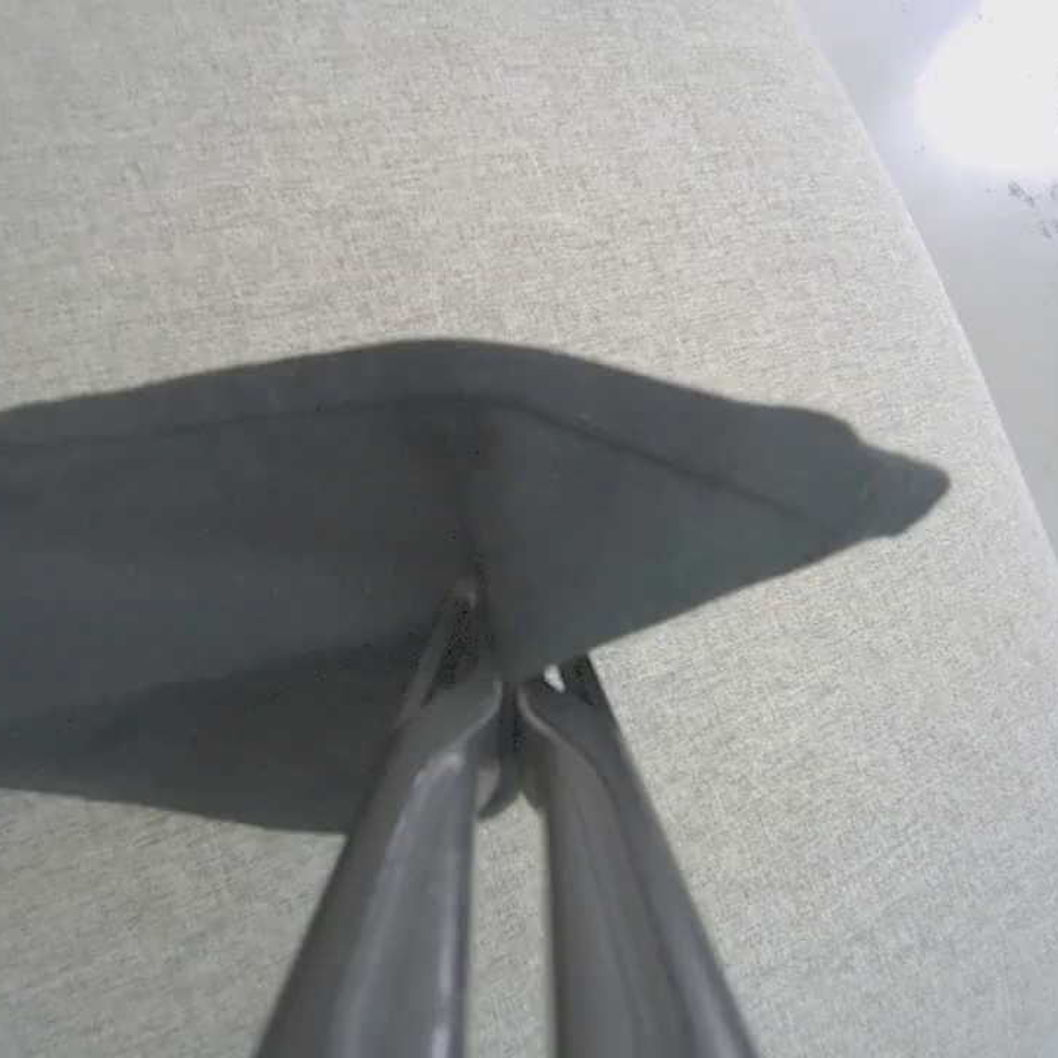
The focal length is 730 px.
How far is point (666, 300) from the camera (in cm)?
20.8
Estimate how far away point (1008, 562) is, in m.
0.22
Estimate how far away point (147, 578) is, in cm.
15.7
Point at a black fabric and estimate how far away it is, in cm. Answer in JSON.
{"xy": [5, 597], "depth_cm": 15.0}
